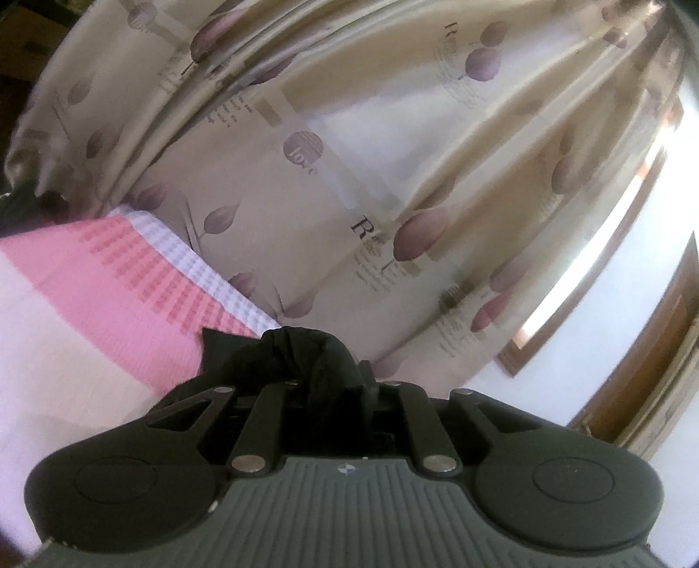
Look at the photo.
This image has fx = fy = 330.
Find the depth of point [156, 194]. 573 mm
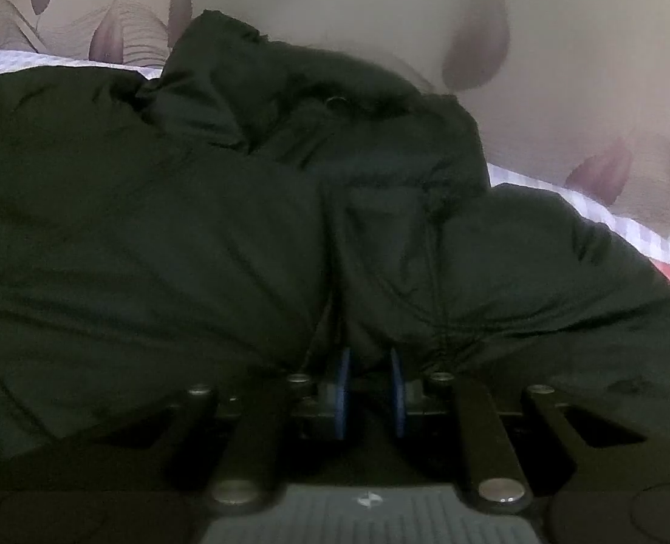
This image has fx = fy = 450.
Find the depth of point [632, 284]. 187 mm
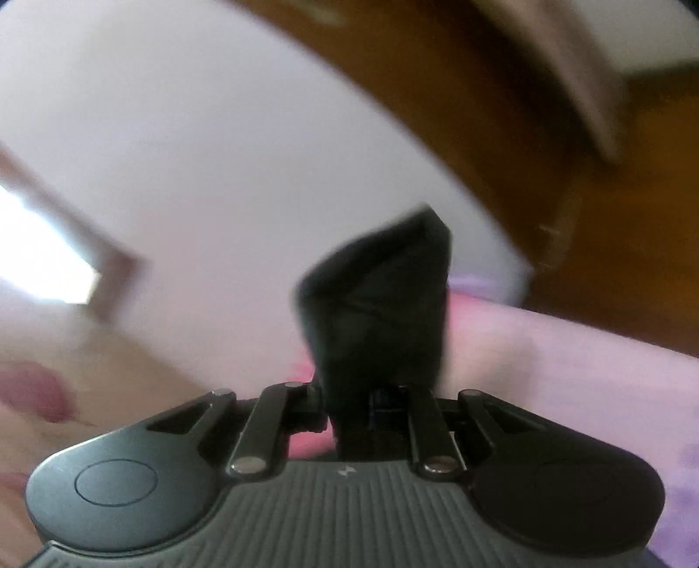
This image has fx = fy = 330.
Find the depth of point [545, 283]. 841 mm
